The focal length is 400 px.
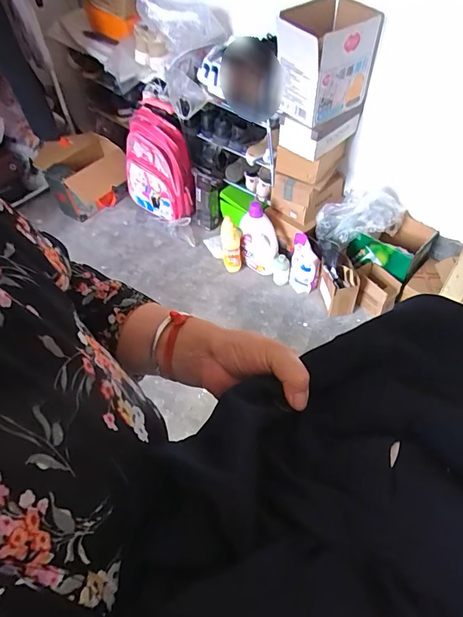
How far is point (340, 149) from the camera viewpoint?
5.776 ft

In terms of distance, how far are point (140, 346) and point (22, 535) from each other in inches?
7.79

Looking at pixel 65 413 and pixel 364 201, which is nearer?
pixel 65 413

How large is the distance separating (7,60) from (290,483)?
86.04 inches

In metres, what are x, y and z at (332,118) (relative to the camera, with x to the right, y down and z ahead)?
(0.391, -0.686, 1.578)

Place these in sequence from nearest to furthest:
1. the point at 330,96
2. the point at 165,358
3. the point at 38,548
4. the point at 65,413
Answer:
the point at 38,548 < the point at 65,413 < the point at 165,358 < the point at 330,96

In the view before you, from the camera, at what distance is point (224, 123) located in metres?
1.89

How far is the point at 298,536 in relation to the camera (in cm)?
22.6

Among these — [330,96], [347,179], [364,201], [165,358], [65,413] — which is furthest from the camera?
[347,179]

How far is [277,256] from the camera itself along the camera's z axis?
1.87 meters

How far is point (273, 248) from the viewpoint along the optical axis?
186.0cm

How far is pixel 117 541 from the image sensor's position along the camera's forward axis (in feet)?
0.77

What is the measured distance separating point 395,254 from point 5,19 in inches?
69.53

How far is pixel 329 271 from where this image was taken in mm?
1711

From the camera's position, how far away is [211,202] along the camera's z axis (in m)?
2.11

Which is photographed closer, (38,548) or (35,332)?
(38,548)

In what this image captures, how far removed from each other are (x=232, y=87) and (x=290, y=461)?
1.79 metres

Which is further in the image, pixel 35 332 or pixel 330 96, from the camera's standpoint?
pixel 330 96

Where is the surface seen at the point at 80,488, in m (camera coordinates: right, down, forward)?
(-0.081, 0.101, 0.221)

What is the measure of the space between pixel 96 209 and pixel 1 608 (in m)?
2.29

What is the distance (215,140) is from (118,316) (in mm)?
1747

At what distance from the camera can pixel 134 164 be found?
2090 millimetres

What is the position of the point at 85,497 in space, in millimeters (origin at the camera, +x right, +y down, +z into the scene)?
(-79, 106, 221)
